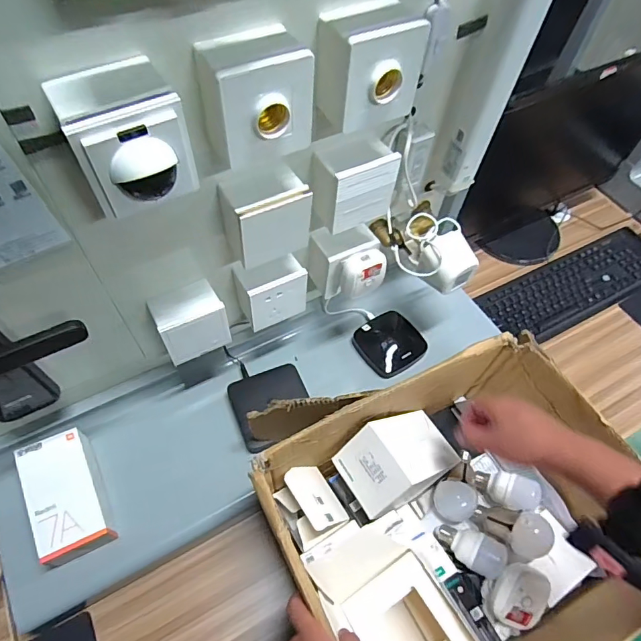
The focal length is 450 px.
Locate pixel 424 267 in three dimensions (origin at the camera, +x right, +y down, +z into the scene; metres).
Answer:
(0.155, -0.076, 0.676)

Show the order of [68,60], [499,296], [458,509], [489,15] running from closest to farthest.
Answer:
[68,60]
[489,15]
[458,509]
[499,296]

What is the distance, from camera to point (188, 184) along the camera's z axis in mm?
405

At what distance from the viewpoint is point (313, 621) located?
39.1 centimetres

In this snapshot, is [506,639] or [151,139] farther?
[506,639]

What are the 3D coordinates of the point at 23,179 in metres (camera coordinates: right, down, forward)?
(-0.257, -0.120, 0.400)

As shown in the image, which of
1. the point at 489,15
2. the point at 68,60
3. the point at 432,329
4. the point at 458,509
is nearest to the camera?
the point at 68,60

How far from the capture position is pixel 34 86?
0.35 metres

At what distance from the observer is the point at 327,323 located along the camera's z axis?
0.79 m

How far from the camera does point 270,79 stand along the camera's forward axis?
392 millimetres

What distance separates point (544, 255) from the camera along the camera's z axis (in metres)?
0.99

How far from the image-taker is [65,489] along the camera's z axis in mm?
567

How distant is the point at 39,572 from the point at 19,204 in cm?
47.5

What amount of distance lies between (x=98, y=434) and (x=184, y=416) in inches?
4.93

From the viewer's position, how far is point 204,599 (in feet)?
2.05

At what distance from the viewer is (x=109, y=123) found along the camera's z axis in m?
0.34

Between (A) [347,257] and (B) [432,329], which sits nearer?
(A) [347,257]

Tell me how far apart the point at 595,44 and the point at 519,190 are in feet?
1.49

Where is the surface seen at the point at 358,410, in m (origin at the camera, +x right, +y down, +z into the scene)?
(0.044, 0.107, 0.517)

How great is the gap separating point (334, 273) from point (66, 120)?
1.266 ft

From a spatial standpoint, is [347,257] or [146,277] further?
[347,257]

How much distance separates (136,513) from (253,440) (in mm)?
213

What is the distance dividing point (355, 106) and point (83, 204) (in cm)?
28.2
